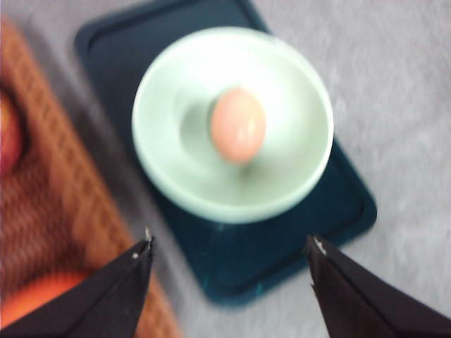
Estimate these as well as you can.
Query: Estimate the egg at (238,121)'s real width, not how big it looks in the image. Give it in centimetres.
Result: Approximately 4.7 centimeters.
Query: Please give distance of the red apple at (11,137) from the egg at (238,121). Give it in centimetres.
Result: Estimated: 16.3 centimeters.
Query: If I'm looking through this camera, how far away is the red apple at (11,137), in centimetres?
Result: Its depth is about 20.8 centimeters.
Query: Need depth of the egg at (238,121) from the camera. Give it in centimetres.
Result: 27.5 centimeters, roughly.
